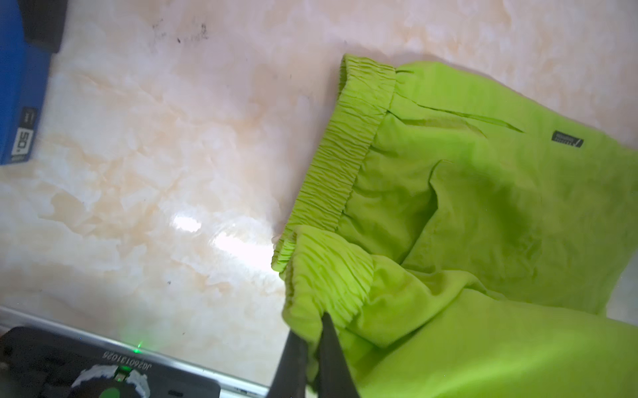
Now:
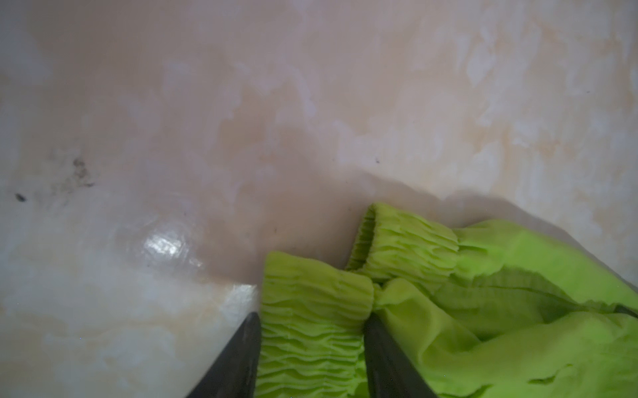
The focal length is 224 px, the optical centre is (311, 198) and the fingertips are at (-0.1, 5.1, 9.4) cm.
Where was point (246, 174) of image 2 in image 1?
[277, 40]
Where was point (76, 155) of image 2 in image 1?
[203, 22]
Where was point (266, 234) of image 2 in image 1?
[286, 78]
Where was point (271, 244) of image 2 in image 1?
[288, 86]
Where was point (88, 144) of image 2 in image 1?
[208, 16]
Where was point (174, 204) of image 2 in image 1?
[242, 53]
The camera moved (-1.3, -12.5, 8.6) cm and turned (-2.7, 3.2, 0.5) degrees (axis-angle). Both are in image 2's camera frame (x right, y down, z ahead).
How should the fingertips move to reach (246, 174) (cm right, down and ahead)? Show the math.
Same point in image 1: (277, 40)
Lens distortion: small, but non-square pixels can throw off triangulation
Depth by eye ≈ 9.6 cm
Right of the camera = (x - centre x) · depth / focal length = (246 - 311) · 9.6 / 224 = -2.8 cm
Down from the camera = (y - centre y) · depth / focal length = (174 - 198) · 9.6 / 224 = -1.0 cm
From the fingertips = (right, down, depth) - fingertips = (-2.8, -1.0, 9.6) - (-0.1, 5.1, 9.4) = (-2.7, -6.1, 0.2) cm
Between the fingers? no
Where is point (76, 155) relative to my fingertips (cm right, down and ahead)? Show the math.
Same point in image 1: (203, 22)
Lens distortion: small, but non-square pixels can throw off triangulation
Depth by eye ≈ 8.0 cm
Right of the camera = (x - centre x) · depth / focal length = (76 - 311) · 8.0 / 224 = -8.4 cm
Down from the camera = (y - centre y) · depth / focal length = (155 - 198) · 8.0 / 224 = -1.5 cm
From the fingertips = (right, down, depth) - fingertips = (-8.4, -1.5, 8.0) - (-0.1, 5.1, 9.4) = (-8.3, -6.6, -1.4) cm
Between the fingers? no
